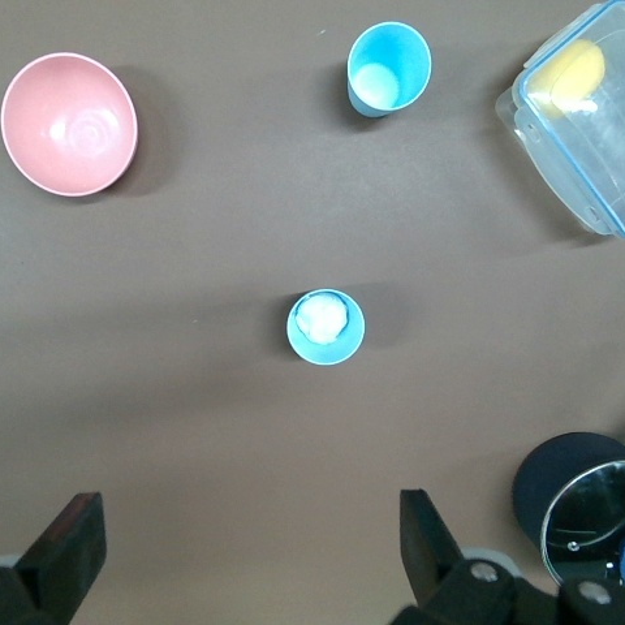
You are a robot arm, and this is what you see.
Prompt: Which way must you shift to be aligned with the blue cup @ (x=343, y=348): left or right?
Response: right

